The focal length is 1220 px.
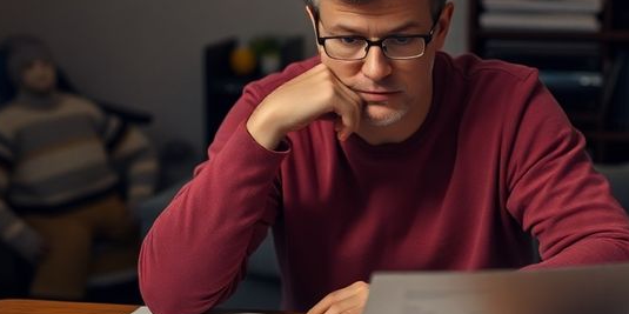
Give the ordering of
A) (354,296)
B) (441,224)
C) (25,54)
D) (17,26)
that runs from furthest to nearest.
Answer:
(17,26)
(25,54)
(441,224)
(354,296)

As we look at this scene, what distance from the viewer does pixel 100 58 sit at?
4372 millimetres

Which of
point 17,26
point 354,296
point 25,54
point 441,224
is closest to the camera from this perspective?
point 354,296

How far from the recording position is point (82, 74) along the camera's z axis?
4.39 metres

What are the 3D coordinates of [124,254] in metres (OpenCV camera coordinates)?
(-0.58, 0.30, 3.75)

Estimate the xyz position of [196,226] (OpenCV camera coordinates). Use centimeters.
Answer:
(-15, 9, 155)

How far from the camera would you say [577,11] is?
12.0 ft

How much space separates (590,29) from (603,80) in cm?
16

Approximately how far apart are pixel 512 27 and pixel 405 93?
2172 mm

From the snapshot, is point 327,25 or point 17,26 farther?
point 17,26

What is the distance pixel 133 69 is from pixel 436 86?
2.74m

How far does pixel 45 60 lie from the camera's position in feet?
12.3

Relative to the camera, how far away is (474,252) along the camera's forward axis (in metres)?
1.68

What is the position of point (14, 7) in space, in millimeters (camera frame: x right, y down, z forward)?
(-1064, -531, 4382)

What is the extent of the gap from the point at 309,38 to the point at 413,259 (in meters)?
2.61

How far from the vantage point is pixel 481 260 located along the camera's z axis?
167 centimetres

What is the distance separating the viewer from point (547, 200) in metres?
1.60

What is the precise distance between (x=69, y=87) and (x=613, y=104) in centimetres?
176

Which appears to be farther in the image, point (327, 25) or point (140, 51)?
point (140, 51)

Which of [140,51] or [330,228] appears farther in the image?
[140,51]

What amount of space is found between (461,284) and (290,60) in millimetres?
3095

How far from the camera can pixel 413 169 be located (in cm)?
169

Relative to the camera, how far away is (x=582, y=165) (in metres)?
1.62
